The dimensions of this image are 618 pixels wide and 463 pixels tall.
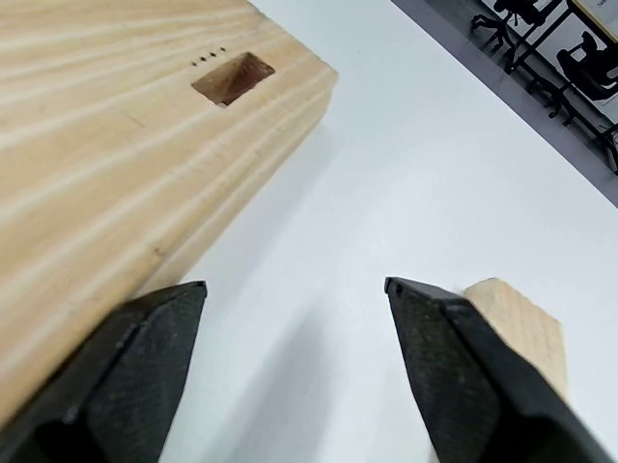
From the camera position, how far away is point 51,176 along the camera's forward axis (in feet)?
0.24

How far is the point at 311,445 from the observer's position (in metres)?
0.11

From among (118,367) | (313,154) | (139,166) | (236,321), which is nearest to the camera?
(118,367)

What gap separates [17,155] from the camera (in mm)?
71

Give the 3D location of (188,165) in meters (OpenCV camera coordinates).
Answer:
(-0.038, -0.028, 0.096)

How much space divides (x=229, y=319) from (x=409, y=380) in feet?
0.23

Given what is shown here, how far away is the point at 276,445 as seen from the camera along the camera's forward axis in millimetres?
105

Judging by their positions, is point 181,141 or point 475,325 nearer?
point 475,325

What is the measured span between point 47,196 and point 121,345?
0.140 feet

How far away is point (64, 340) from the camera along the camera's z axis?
62 mm

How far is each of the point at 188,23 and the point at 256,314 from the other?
5.35 inches

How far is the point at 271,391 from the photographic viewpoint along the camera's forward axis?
4.43 inches

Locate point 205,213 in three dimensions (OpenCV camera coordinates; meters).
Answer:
(-0.033, -0.013, 0.097)

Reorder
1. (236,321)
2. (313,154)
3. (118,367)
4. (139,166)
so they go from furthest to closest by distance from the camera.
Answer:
(313,154) > (236,321) > (139,166) > (118,367)

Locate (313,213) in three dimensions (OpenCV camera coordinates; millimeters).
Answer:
(4, -21, 161)

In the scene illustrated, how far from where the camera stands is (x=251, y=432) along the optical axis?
104mm

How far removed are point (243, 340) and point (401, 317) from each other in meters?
0.06

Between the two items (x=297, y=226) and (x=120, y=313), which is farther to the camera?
(x=297, y=226)

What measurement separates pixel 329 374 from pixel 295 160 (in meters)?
0.12

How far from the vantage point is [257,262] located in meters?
0.14

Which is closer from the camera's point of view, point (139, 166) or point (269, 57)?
point (139, 166)

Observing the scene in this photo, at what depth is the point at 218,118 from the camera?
4.43 inches

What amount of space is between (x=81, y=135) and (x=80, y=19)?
0.185 ft
